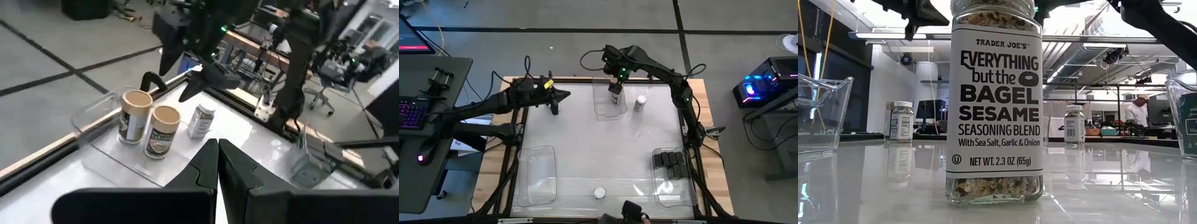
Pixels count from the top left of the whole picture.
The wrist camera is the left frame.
What's the white-lidded jar at (201,120)'s width?
=> About 5.2 cm
In terms of distance to the camera, which is greater: the white-lidded jar at (201,120) or the bin at (93,143)?
=> The white-lidded jar
how far is the bin at (93,143) from the white-lidded jar at (201,120) in real life
=> About 25.1 cm
